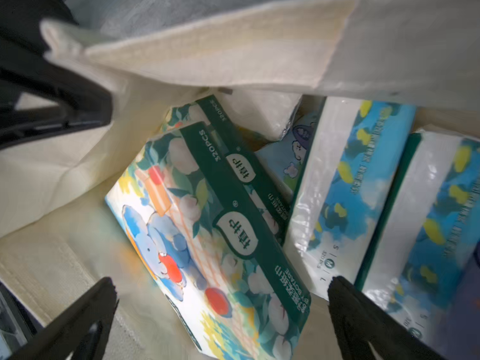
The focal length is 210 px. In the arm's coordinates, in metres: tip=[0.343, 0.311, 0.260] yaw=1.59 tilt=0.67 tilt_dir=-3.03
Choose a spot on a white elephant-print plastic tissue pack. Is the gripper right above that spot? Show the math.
White elephant-print plastic tissue pack: pixel (197, 236)
Where the gripper would land: (222, 270)
Offset right in the image ≈ -0.015 m
Offset up in the image ≈ 0.018 m
Image right, in the arm's axes = (cos(yaw), sin(yaw)) = (cos(1.59), sin(1.59)) = (-0.019, 1.000)
Image up, in the arm's axes = (-sin(yaw), cos(yaw)) = (-1.000, -0.019)
Move = offset right × image right + offset up × image up = -0.015 × (-0.019, 1.000) + 0.018 × (-1.000, -0.019) = (-0.018, -0.015) m
New position = tip + move = (0.343, 0.311) + (-0.018, -0.015) = (0.325, 0.296) m
Length of the move = √((-0.018)² + (-0.015)²) = 0.023 m
Lined up (within 0.02 m)? 0.023 ≥ 0.02, so no
